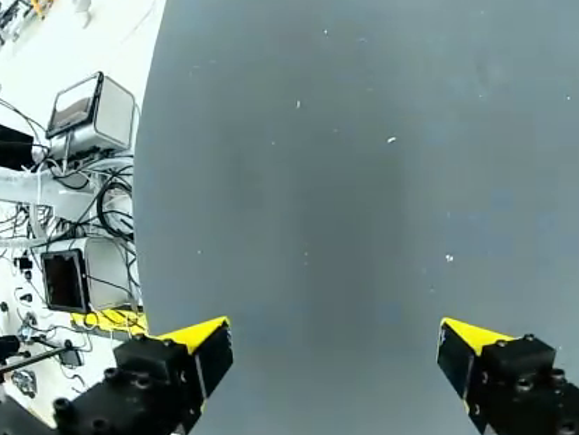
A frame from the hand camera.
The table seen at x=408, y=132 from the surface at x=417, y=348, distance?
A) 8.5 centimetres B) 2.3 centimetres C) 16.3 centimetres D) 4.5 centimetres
C
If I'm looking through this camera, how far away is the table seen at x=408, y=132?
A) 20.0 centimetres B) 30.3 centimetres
A
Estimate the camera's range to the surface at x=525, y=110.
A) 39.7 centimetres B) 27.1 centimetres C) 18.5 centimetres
C
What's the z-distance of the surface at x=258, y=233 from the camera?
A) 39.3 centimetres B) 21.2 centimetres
B
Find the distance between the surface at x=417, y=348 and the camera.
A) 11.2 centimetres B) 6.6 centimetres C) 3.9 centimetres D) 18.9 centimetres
D
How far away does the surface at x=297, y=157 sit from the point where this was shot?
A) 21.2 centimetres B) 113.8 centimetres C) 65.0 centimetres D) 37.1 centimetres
A
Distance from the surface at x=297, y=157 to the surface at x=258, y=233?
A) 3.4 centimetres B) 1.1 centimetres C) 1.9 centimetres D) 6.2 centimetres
D
